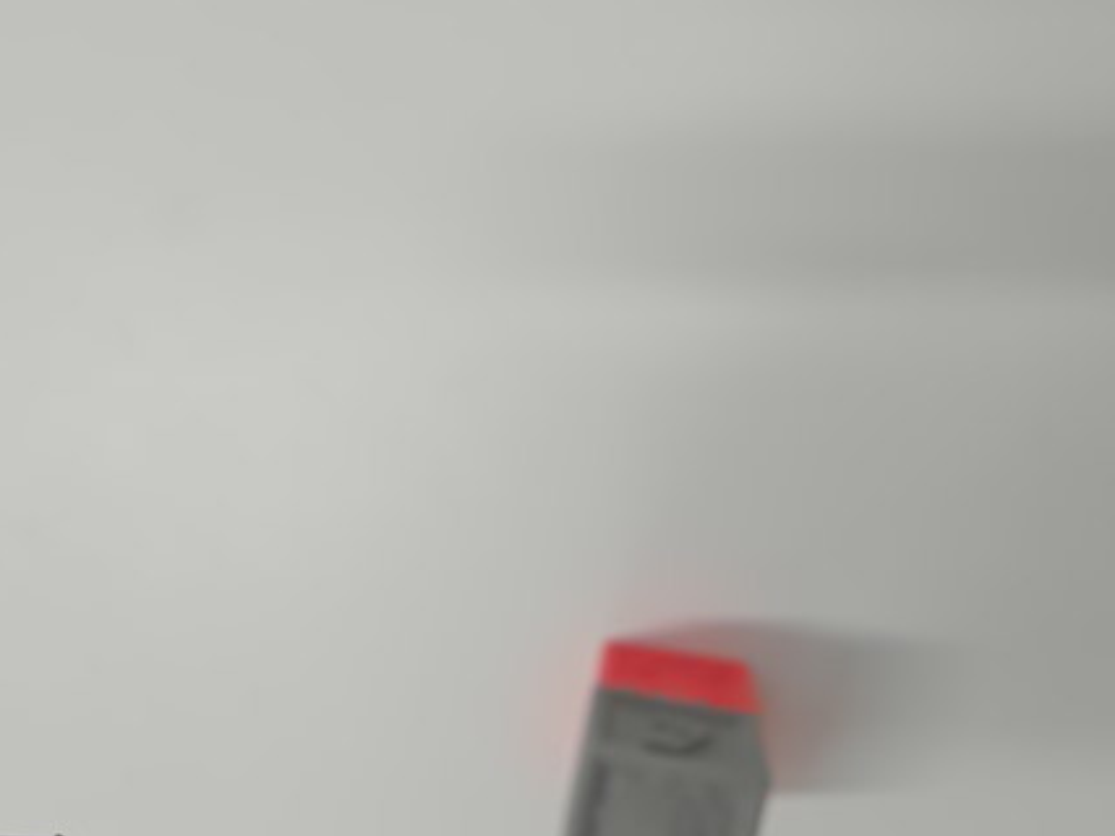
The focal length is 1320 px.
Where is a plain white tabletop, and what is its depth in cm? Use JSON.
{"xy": [298, 293], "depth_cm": 45.9}
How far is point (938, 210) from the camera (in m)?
0.450
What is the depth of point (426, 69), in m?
0.444
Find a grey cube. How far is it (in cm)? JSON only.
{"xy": [664, 821], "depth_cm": 38.3}
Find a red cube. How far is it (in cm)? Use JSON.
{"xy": [680, 672], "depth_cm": 46.4}
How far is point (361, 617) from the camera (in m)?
0.481
